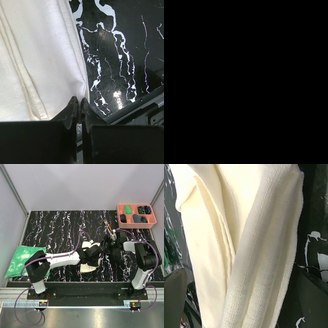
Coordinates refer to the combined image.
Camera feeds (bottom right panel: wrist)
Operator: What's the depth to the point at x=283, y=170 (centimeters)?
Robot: about 10.4cm
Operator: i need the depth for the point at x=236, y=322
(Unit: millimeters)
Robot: about 136mm
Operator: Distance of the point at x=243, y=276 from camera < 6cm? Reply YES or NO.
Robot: NO
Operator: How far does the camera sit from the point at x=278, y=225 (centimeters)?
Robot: about 11.4cm
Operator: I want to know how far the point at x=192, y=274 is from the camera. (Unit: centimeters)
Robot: about 38.2cm
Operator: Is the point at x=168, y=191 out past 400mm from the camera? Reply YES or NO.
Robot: NO
